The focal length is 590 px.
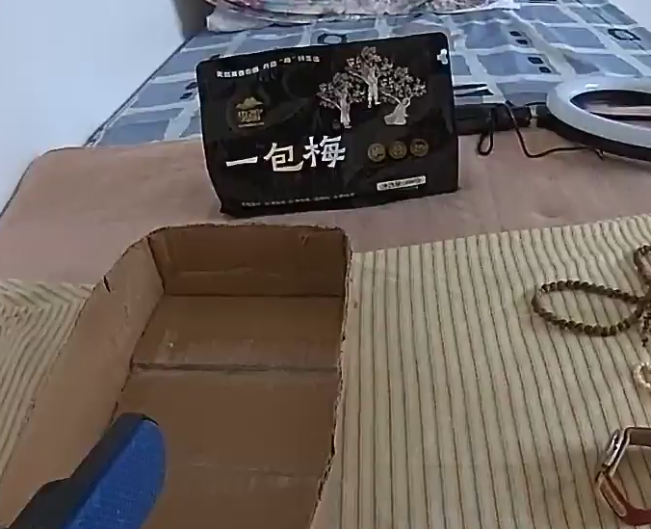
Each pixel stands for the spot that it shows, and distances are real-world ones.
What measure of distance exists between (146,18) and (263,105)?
684 millimetres

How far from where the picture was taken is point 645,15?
5.091 ft

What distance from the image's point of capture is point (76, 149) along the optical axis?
721 mm

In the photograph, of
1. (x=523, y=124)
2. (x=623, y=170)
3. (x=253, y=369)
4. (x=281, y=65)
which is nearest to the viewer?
(x=253, y=369)

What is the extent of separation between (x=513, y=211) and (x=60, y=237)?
454 millimetres

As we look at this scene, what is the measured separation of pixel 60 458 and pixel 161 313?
0.158 meters

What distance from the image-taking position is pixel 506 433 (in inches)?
13.06

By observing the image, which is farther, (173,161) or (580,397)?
(173,161)

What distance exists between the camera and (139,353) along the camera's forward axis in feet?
1.369

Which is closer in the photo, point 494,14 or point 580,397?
point 580,397

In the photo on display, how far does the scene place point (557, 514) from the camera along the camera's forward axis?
0.283 meters

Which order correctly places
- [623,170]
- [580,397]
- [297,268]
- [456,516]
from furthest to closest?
[623,170], [297,268], [580,397], [456,516]

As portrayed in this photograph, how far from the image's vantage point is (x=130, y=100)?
95.3cm

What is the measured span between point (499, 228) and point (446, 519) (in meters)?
0.284

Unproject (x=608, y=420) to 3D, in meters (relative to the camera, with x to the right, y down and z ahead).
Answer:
(0.170, 0.097, 0.324)

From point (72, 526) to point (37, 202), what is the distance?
64.9 cm

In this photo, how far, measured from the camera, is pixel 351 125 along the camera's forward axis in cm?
53.6

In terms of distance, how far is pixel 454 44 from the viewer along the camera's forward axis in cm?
99.6

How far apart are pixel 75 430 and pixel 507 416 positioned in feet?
0.875

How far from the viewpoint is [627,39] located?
99.3cm

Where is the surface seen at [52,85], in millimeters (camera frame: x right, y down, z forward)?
(-391, -246, 748)

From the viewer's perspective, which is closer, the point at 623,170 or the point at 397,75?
the point at 397,75

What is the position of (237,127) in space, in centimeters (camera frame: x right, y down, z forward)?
(-8.3, -12.5, 53.4)
